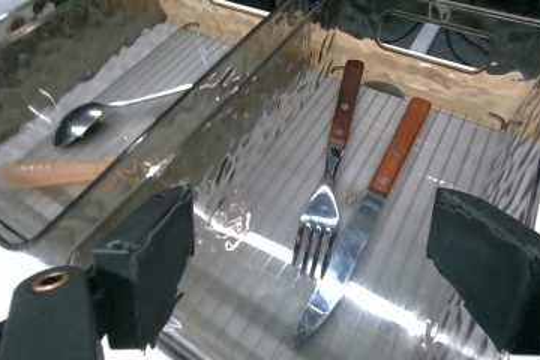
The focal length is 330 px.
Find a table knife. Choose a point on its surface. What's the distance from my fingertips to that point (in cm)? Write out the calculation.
Where the fingertips would meet: at (304, 199), depth ≈ 11.2 cm
Table knife: at (326, 296), depth ≈ 18.7 cm
Ahead = object depth − fingertip depth = 18.7 − 11.2 = 7.5 cm
Right of the fingertips ≈ 1.8 cm
Down from the fingertips ≈ 6.0 cm
Straight-line distance = √(ahead² + right² + down²) = √(7.5² + 1.8² + 6.0²) = 9.8 cm
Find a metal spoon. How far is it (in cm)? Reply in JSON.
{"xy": [83, 116], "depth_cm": 26.7}
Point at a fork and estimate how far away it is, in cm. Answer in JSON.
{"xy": [320, 218], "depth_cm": 21.5}
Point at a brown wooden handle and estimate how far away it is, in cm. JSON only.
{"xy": [419, 108], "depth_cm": 25.4}
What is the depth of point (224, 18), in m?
0.325
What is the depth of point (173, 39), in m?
0.340
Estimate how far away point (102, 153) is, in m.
0.259
